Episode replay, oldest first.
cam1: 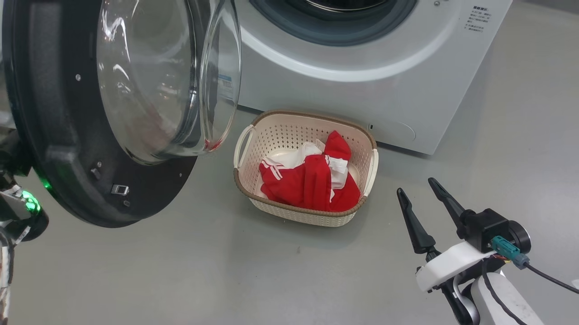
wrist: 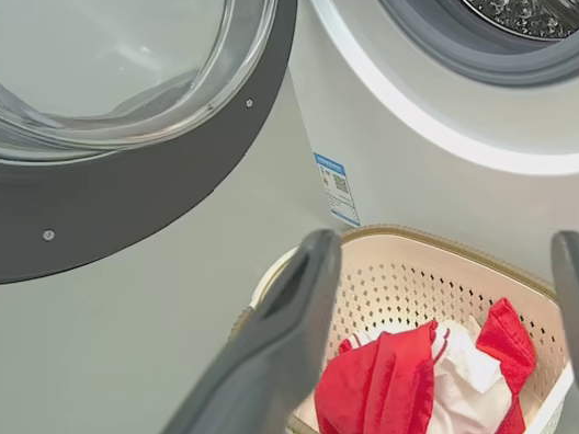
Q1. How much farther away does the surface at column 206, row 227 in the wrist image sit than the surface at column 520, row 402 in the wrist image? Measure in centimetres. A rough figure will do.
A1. 41 cm

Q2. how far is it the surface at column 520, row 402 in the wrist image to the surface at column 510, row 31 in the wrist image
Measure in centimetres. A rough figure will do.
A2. 33 cm

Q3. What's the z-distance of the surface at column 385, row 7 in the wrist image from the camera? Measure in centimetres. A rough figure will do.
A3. 49 cm

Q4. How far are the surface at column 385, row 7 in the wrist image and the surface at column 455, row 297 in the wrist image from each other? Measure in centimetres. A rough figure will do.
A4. 29 cm

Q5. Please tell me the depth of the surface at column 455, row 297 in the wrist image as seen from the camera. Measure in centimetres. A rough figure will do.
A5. 53 cm

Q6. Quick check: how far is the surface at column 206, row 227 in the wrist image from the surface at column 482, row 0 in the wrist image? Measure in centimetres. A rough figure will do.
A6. 56 cm

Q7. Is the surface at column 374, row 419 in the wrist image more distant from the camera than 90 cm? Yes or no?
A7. no

